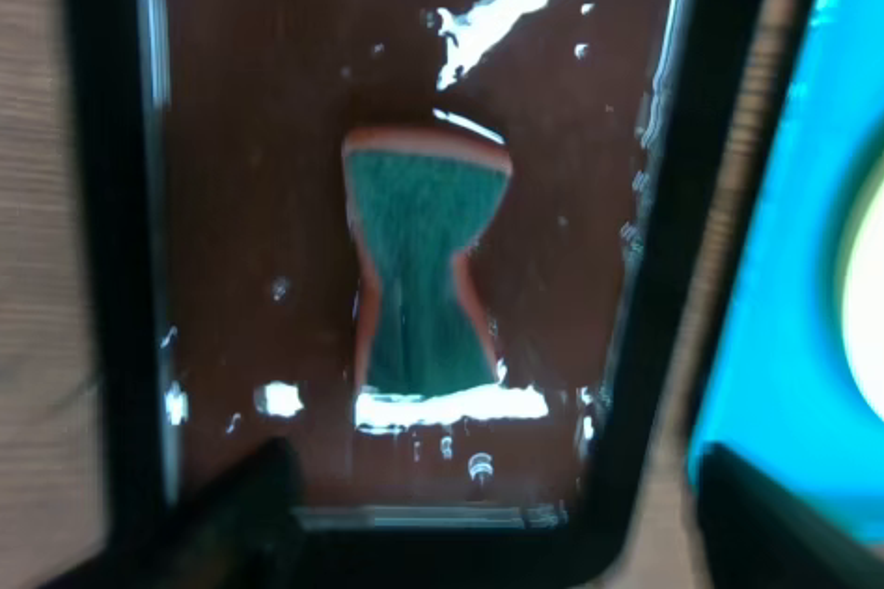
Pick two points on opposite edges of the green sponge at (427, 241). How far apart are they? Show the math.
Actual size: about 9.1 cm
Opposite edges: (427, 129), (427, 394)
Size in the image = 394 - 129 = 265 px
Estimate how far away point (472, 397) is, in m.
0.246
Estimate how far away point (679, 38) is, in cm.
20.7
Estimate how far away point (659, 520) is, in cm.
28.4
